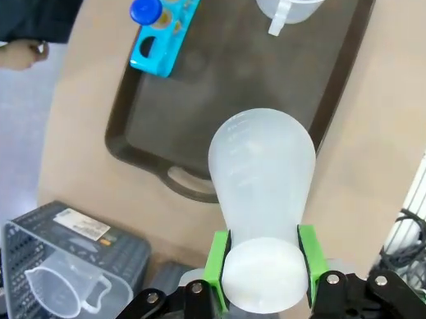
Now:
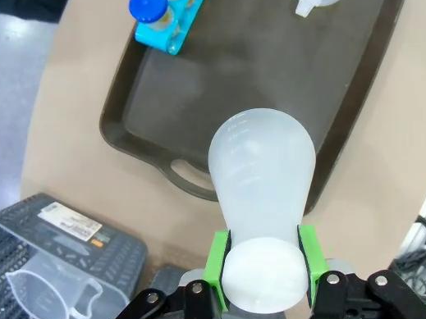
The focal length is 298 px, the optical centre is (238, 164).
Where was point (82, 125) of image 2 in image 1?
[90, 140]
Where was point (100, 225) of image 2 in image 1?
[108, 227]
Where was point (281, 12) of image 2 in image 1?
[257, 31]
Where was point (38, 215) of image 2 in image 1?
[54, 219]
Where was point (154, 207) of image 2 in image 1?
[156, 210]
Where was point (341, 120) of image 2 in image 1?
[317, 126]
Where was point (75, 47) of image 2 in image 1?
[81, 71]
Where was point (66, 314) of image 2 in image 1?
[78, 306]
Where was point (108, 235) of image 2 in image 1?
[115, 236]
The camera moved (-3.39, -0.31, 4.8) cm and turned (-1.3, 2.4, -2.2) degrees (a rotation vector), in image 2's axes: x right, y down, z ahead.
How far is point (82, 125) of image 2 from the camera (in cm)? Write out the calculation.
In image 1: (90, 140)
Lens distortion: too large to triangulate
Depth: about 36.5 cm
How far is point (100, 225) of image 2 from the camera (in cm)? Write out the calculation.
In image 1: (108, 227)
Lens distortion: too large to triangulate
Depth: about 38.6 cm
